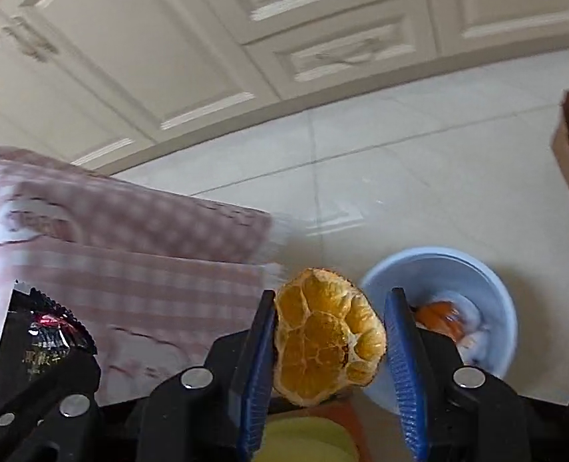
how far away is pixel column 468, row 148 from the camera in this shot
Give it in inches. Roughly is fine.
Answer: 33in
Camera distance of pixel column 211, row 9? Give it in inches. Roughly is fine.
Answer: 28in
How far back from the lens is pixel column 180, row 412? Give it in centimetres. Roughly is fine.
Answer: 7cm
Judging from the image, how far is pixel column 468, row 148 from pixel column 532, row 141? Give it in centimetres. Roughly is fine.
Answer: 15cm
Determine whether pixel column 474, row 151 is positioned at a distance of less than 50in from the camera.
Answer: Yep
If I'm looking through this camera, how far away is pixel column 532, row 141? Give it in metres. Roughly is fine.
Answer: 0.79m
